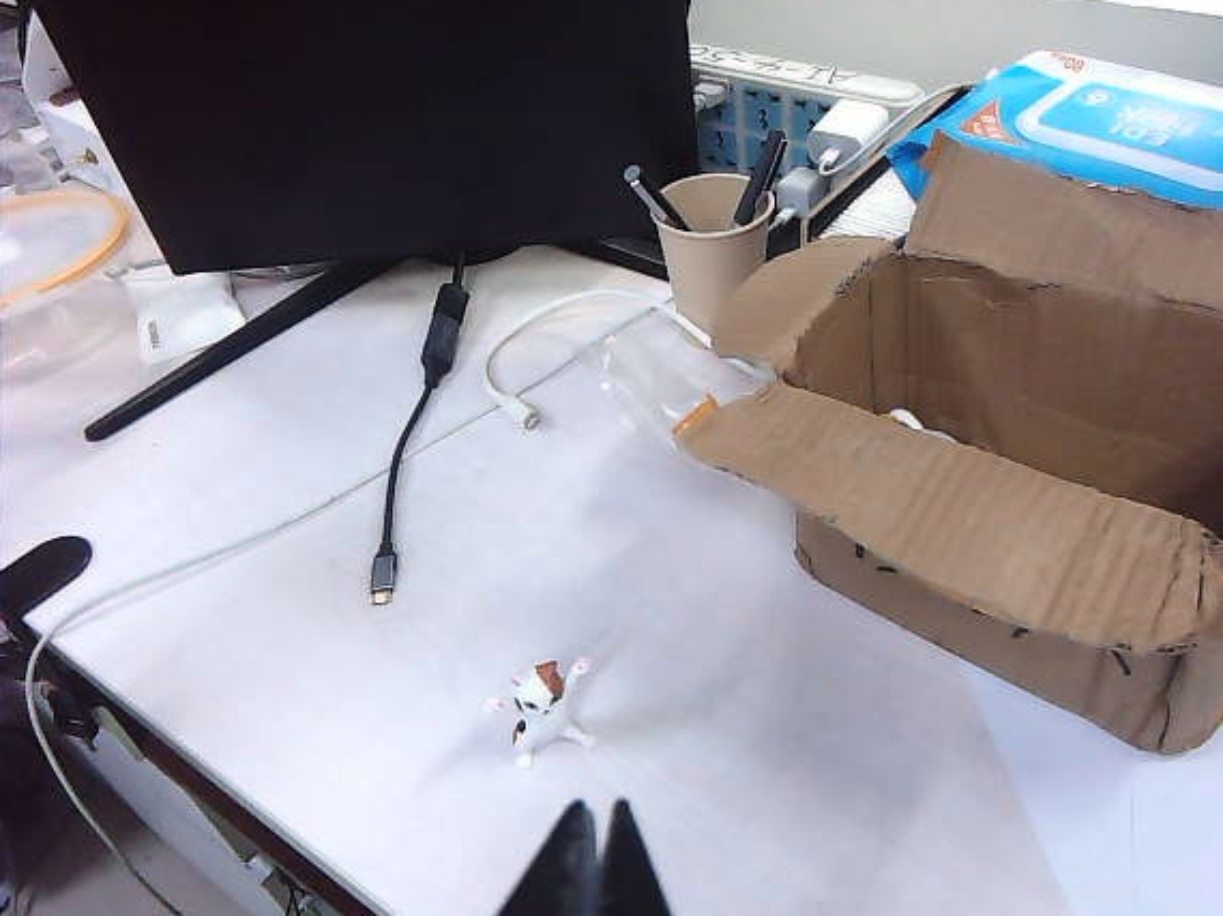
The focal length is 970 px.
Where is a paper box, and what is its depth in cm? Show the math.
Pixel: (1140, 363)
Edges: (989, 668), (1105, 189)
Span in the image = √((1105 − 989)² + (668 − 189)²) = 493 px
Physical span ≈ 21.9 cm
Distance = focal length × physical span ÷ span in the image = 970 × 21.9 ÷ 493 = 43.1 cm
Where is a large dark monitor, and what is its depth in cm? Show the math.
Pixel: (314, 93)
Edges: (84, 97), (689, 97)
Span in the image = 689 − 84 = 605 px
Physical span ≈ 36.2 cm
Distance = focal length × physical span ÷ span in the image = 970 × 36.2 ÷ 605 = 58.0 cm
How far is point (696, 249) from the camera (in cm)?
58.3
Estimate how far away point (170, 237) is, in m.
0.65
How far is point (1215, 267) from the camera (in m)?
0.40
